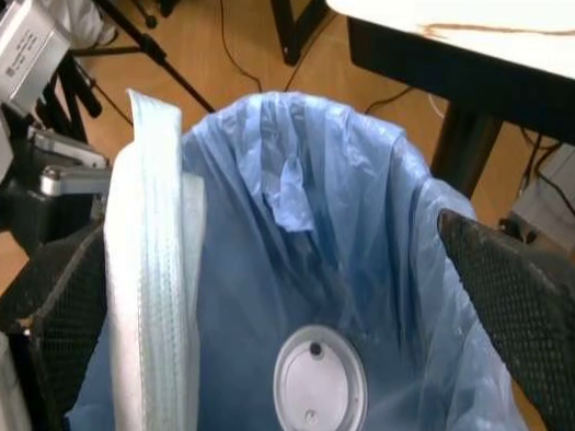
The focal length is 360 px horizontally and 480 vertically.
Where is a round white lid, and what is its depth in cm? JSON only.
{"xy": [320, 373], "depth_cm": 31.3}
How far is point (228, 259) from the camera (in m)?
0.294
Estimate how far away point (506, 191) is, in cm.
92.1
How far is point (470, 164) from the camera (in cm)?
34.2
